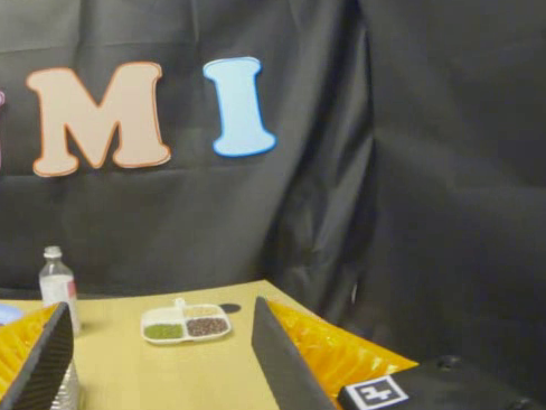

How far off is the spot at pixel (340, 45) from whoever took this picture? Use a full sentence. From the lens, the spot at pixel (340, 45) is about 39.2 inches away.
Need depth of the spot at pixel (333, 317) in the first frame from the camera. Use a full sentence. The camera sees the spot at pixel (333, 317) in the first frame at a depth of 38.8 inches.
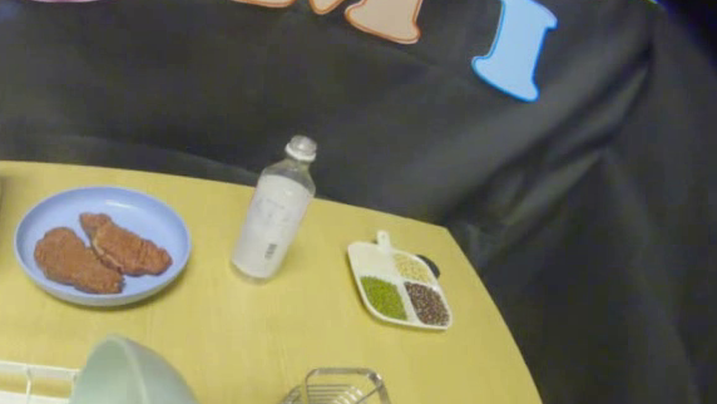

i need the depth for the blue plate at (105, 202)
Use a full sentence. The z-distance from the camera to the blue plate at (105, 202) is 17.8 inches.
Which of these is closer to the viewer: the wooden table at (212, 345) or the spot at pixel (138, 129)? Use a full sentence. From the camera's viewpoint, the closer of the wooden table at (212, 345) and the spot at pixel (138, 129) is the wooden table at (212, 345).
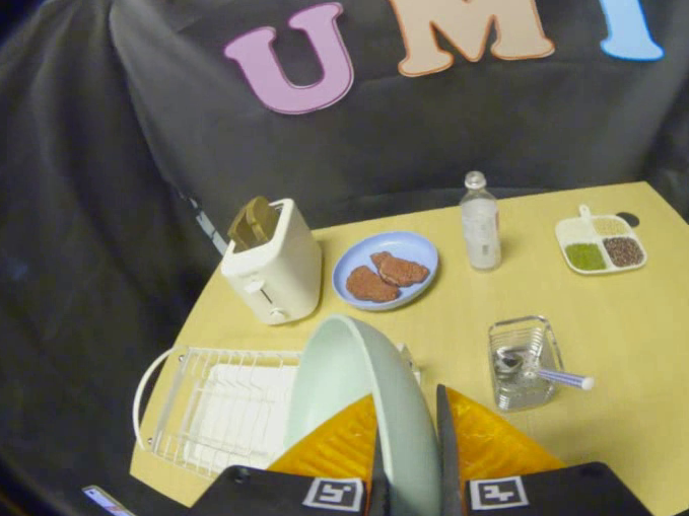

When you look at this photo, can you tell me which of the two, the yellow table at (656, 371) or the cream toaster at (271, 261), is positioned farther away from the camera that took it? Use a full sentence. Comparing how far the yellow table at (656, 371) and the cream toaster at (271, 261) are from the camera, the farther is the cream toaster.
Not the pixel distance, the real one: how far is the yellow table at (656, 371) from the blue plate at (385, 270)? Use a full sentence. The real-world distance between the yellow table at (656, 371) and the blue plate at (385, 270) is approximately 19.3 inches.
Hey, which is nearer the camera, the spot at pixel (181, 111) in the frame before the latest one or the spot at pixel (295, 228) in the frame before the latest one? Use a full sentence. Measured from the camera, the closer of the spot at pixel (181, 111) in the frame before the latest one and the spot at pixel (295, 228) in the frame before the latest one is the spot at pixel (295, 228) in the frame before the latest one.
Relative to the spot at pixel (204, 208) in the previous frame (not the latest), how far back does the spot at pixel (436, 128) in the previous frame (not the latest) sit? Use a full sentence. The distance from the camera to the spot at pixel (436, 128) in the previous frame (not the latest) exceeds that to the spot at pixel (204, 208) in the previous frame (not the latest) by 9.9 inches.
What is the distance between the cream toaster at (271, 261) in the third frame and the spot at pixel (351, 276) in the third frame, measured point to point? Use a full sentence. The cream toaster at (271, 261) in the third frame and the spot at pixel (351, 276) in the third frame sit about 6.7 inches from each other.
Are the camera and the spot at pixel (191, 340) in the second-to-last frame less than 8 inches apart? no
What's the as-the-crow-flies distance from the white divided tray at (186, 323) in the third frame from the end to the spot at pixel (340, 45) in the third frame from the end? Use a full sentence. The straight-line distance between the white divided tray at (186, 323) in the third frame from the end and the spot at pixel (340, 45) in the third frame from the end is 37.0 inches.
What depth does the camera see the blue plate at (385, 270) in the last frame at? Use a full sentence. The depth of the blue plate at (385, 270) in the last frame is 23.6 inches.
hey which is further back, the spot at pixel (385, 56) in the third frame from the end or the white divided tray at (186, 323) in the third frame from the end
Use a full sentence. Of the spot at pixel (385, 56) in the third frame from the end and the white divided tray at (186, 323) in the third frame from the end, the one with the larger depth is the spot at pixel (385, 56) in the third frame from the end.
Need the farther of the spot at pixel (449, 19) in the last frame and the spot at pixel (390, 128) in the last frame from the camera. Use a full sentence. Looking at the spot at pixel (449, 19) in the last frame and the spot at pixel (390, 128) in the last frame, the one further back is the spot at pixel (390, 128) in the last frame.
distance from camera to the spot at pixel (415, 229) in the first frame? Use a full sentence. Judging by eye, the spot at pixel (415, 229) in the first frame is 36.6 inches from the camera.
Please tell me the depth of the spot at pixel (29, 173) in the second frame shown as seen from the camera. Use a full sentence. The depth of the spot at pixel (29, 173) in the second frame shown is 18.0 inches.
